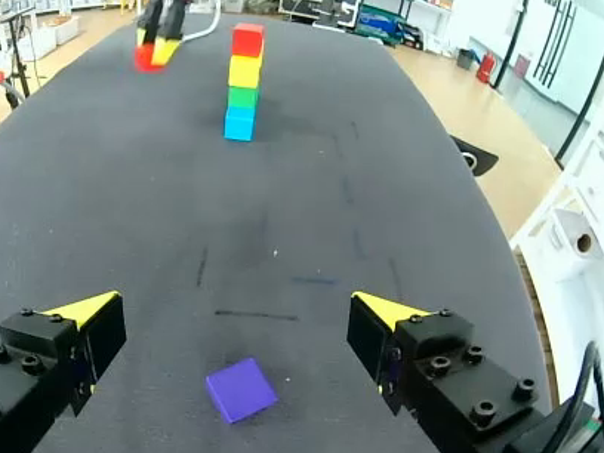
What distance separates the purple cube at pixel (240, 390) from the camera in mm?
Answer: It's roughly 152 mm from the lens.
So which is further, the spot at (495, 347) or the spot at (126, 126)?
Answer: I'd go with the spot at (126, 126).
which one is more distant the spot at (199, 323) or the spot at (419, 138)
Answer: I'd go with the spot at (419, 138).
